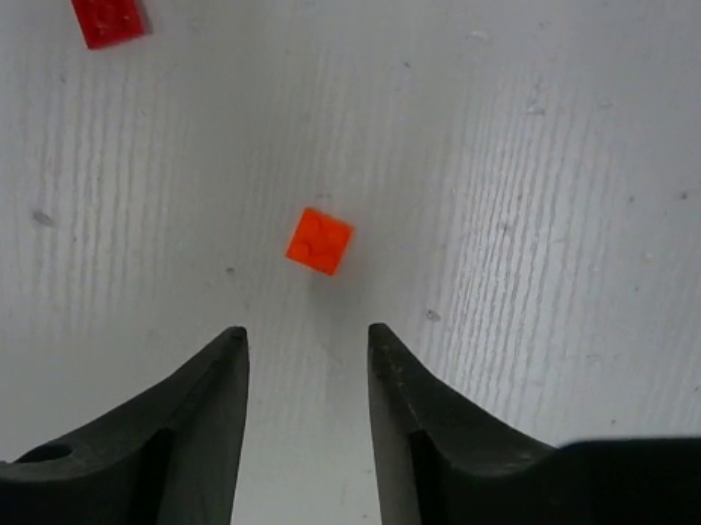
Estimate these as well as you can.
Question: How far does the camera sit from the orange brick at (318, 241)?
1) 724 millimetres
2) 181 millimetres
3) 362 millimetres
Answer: 2)

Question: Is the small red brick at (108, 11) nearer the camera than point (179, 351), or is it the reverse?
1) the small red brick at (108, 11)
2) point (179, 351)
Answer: 1)

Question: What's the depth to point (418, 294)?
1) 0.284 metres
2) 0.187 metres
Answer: 2)

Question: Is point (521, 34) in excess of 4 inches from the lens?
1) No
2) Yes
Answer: 2)

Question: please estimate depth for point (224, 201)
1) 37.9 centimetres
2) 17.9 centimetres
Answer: 2)

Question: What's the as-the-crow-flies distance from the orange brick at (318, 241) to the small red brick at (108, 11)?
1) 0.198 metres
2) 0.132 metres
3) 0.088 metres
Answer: 3)

